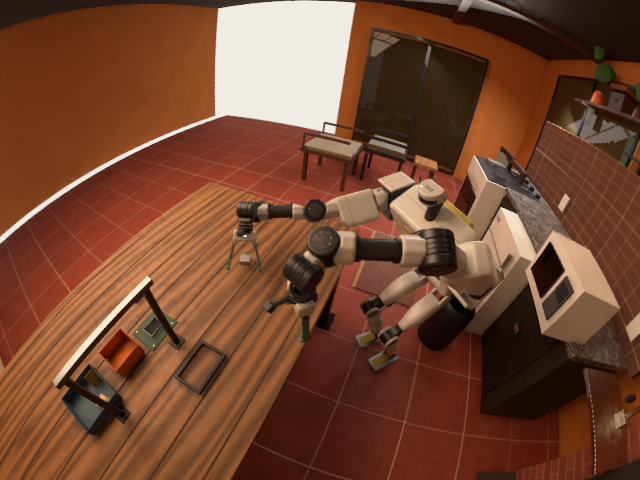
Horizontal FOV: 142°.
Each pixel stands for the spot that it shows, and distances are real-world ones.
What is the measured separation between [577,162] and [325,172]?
11.379 ft

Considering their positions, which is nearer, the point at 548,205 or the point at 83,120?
the point at 548,205

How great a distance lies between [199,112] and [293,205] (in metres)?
6.18

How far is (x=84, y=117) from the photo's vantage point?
9.178ft

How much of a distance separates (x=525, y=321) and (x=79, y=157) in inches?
247.92

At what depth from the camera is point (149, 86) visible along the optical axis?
12.616 feet

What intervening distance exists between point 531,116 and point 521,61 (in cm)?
106.8

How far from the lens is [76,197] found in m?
2.73

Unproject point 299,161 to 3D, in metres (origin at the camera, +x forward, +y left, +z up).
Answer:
(4.138, 0.340, 1.300)

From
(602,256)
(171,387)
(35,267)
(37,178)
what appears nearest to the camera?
(171,387)

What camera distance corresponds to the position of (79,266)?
185.9cm

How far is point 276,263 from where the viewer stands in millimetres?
1191

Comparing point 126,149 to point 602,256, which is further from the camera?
point 126,149

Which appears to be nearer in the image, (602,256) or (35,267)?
(602,256)

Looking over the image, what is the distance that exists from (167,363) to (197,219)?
85.6cm

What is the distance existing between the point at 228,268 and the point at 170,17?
19.466ft

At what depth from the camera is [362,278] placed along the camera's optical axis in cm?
229.3

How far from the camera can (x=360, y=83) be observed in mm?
4336

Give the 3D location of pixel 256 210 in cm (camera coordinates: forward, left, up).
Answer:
(106.9, 26.9, 12.5)

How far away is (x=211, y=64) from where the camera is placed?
5.12 metres

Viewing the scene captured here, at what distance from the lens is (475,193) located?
259.9cm

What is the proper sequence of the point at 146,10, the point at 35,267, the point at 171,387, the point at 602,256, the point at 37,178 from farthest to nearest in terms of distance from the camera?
the point at 146,10 > the point at 37,178 > the point at 35,267 > the point at 602,256 > the point at 171,387

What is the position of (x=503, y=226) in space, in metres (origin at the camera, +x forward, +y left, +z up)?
(1.773, -1.527, 0.112)
